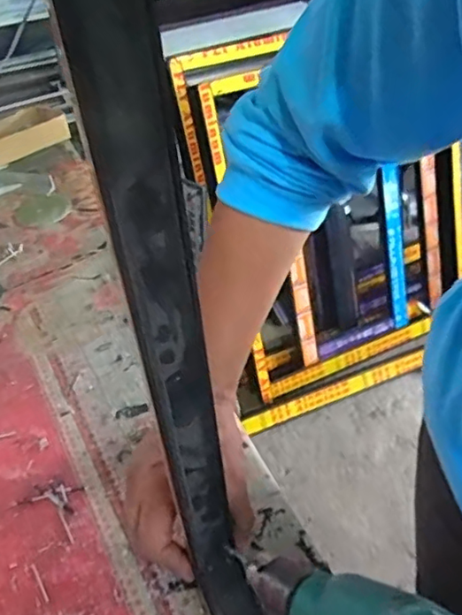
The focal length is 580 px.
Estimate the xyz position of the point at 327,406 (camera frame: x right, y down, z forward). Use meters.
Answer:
(0.248, 0.252, 1.520)

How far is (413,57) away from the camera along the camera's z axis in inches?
12.00

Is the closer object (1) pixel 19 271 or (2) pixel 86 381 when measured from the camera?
(2) pixel 86 381

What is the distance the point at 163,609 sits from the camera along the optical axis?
46.2 cm

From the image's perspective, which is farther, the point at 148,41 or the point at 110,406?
the point at 110,406

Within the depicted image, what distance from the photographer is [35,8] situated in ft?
4.019

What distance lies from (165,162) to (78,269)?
1.843 ft

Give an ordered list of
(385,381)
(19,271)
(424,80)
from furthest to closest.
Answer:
(385,381) > (19,271) > (424,80)

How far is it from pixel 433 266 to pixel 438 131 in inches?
56.14

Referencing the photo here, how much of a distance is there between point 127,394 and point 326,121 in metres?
0.379

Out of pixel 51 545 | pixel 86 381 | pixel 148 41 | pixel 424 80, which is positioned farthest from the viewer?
pixel 86 381

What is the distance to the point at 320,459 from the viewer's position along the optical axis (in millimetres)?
1430

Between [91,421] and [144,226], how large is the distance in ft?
1.251

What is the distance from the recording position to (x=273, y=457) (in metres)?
1.450

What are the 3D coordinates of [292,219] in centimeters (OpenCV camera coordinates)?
(4.6, -6.7, 43.4)

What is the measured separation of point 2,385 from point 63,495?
16.7cm

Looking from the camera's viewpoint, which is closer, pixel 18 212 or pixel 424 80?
pixel 424 80

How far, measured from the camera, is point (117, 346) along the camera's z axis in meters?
0.673

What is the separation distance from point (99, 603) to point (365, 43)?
44.6 cm

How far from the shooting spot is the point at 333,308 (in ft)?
5.551

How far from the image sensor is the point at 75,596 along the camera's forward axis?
0.474 m

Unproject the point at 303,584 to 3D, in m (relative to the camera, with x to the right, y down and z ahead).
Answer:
(0.044, 0.168, 0.362)

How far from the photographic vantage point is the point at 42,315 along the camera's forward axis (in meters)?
0.728
